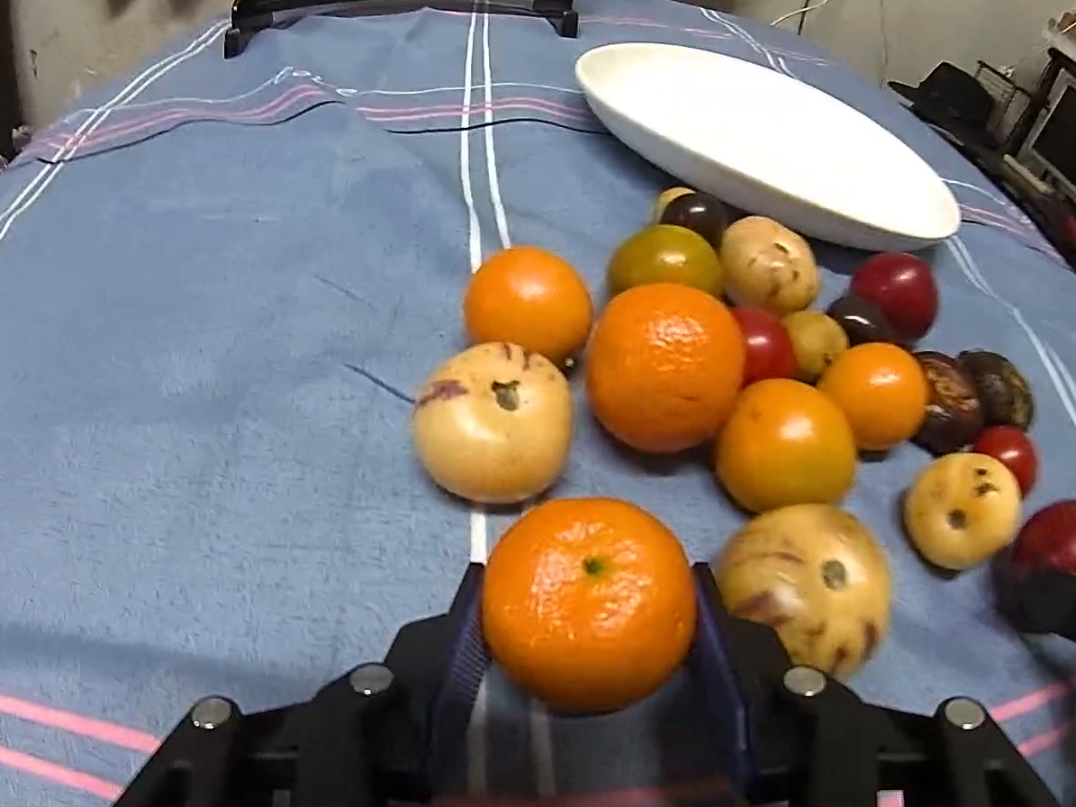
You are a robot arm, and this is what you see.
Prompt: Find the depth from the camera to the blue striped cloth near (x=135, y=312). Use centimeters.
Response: It's about 15.5 centimeters away.

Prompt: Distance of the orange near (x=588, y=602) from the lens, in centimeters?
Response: The orange near (x=588, y=602) sits about 9.6 centimeters away.

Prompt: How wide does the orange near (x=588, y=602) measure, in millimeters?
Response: My estimate is 42 millimeters.

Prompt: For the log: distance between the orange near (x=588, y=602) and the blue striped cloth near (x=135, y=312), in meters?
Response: Roughly 0.196 meters in a straight line.

